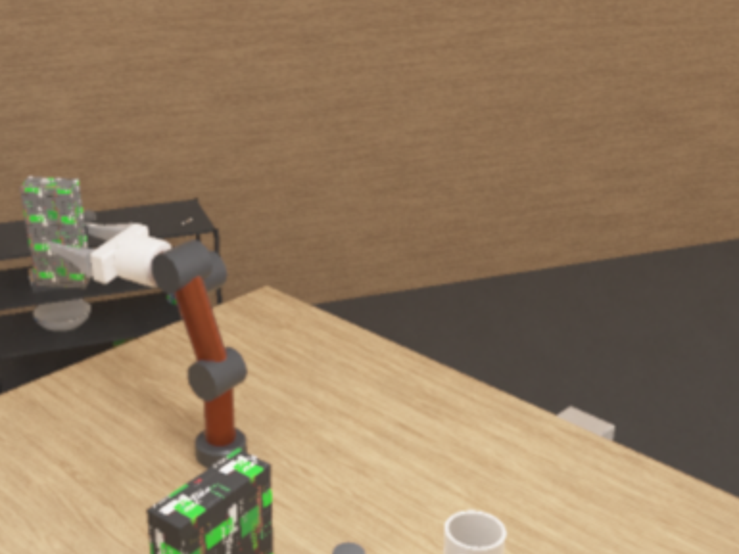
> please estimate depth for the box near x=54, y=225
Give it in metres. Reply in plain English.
The box near x=54, y=225 lies at roughly 1.64 m from the camera.
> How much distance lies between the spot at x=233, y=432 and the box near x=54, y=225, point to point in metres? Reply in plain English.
The 3D distance between the spot at x=233, y=432 and the box near x=54, y=225 comes to 0.45 m.
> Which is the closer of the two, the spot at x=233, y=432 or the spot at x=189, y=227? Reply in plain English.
Comparing the spot at x=233, y=432 and the spot at x=189, y=227, the smaller distance from the camera belongs to the spot at x=233, y=432.
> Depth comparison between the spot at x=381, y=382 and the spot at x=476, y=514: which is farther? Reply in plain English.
Looking at the spot at x=381, y=382 and the spot at x=476, y=514, the one further back is the spot at x=381, y=382.
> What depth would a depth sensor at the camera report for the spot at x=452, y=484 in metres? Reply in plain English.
The spot at x=452, y=484 is at a depth of 1.56 m.
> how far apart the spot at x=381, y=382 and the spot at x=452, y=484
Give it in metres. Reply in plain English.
The segment joining the spot at x=381, y=382 and the spot at x=452, y=484 has a length of 0.31 m.
